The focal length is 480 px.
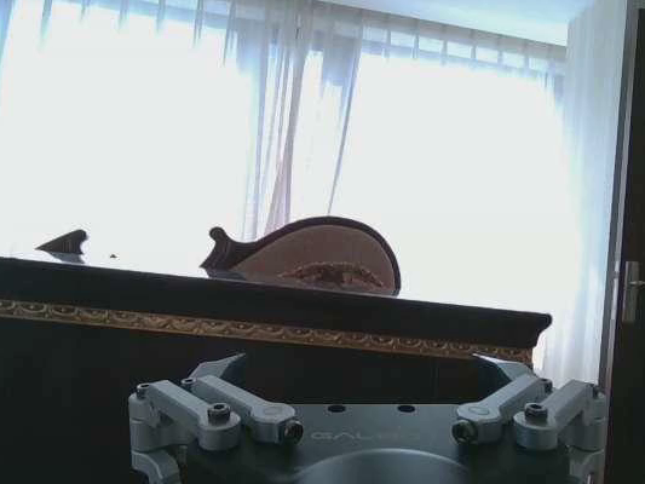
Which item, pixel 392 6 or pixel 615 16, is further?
pixel 392 6

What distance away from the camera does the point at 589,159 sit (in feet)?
6.909

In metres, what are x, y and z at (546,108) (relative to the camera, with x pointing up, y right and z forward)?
(0.845, 1.411, 2.950)

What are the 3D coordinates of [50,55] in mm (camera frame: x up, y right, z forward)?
(1008, -1466, 2604)

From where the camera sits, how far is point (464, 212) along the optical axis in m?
2.831

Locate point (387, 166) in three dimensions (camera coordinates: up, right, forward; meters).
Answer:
(0.447, 0.386, 2.798)

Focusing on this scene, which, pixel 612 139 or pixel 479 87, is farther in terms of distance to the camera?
pixel 479 87

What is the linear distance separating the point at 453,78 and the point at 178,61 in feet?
5.294

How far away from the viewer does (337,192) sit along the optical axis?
274.7 centimetres

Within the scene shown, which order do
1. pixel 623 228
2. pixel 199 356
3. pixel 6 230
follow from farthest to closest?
pixel 6 230 → pixel 623 228 → pixel 199 356

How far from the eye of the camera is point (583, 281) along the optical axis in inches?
80.72

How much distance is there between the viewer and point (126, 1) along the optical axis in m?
2.669

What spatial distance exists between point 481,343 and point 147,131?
2611 millimetres

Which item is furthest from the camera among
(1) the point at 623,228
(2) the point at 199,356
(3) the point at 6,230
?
(3) the point at 6,230

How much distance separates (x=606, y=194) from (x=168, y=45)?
2353 millimetres

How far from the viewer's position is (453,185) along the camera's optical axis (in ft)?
9.302

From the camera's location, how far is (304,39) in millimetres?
2785

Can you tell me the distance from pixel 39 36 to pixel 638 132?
295.3 cm

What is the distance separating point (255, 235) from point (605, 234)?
170.5cm

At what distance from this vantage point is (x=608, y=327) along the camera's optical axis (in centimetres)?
184.2

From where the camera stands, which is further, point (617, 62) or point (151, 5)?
point (151, 5)

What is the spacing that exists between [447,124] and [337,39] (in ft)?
2.714

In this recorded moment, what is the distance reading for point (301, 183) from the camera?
8.939 feet
